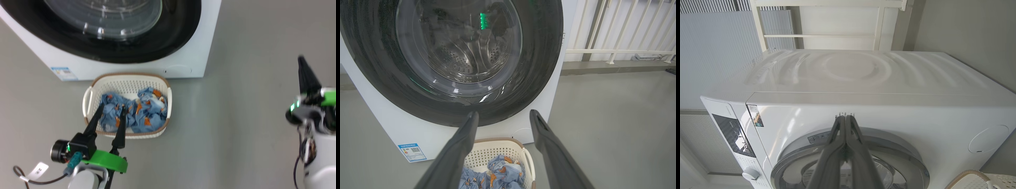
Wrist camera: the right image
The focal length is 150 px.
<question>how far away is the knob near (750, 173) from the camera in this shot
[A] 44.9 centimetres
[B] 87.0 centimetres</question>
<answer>A</answer>
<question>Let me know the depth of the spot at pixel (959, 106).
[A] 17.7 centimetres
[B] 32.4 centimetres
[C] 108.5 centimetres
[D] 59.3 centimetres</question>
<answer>B</answer>
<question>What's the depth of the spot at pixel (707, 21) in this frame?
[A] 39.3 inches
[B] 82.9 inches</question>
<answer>A</answer>
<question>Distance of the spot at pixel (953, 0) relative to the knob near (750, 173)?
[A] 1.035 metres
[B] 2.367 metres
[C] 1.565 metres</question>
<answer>A</answer>
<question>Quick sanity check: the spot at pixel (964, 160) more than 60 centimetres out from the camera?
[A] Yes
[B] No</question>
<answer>B</answer>
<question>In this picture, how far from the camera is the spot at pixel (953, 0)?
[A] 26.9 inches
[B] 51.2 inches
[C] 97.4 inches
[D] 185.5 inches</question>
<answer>A</answer>
